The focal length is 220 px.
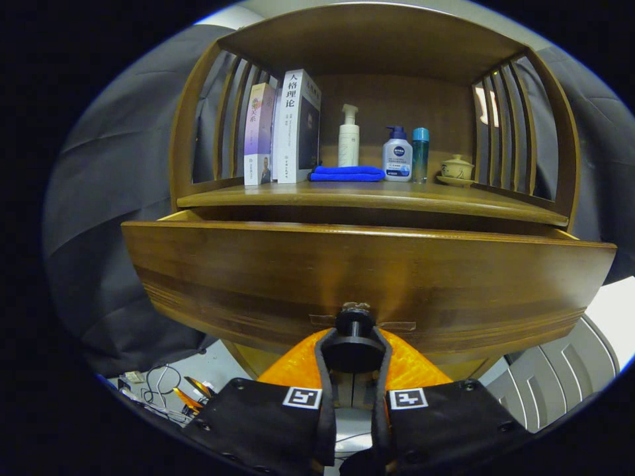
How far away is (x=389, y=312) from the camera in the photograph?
0.396 feet

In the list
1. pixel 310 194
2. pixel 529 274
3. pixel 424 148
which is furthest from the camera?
pixel 424 148

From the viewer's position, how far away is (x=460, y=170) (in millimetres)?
361

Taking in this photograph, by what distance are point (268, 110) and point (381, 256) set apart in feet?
1.290

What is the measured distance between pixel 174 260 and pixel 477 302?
234mm

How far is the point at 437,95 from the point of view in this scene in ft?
1.242

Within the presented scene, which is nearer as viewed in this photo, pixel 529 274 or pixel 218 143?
pixel 529 274

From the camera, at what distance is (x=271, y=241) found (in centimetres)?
12.5

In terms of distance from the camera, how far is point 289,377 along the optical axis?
0.079 m

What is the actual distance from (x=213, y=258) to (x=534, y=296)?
23.3 centimetres

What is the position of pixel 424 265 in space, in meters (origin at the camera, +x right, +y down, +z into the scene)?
(0.057, 0.017, 0.106)

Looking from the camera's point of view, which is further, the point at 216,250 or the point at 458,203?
the point at 458,203

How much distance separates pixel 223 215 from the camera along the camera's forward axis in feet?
0.963

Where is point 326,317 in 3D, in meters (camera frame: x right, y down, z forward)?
(0.004, 0.059, 0.134)

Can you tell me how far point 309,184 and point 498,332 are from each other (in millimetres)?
327

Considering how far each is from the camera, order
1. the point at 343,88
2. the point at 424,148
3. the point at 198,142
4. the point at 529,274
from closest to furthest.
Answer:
the point at 529,274 → the point at 424,148 → the point at 343,88 → the point at 198,142

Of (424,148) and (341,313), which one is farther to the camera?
(424,148)

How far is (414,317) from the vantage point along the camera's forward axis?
0.386 ft

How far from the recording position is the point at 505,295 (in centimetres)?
9.6

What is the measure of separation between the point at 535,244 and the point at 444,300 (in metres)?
0.074

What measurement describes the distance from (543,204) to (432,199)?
7.95 inches

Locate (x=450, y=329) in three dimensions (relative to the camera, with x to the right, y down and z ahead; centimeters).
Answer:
(8.7, 7.2, 11.5)

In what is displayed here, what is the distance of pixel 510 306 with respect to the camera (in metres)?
0.097
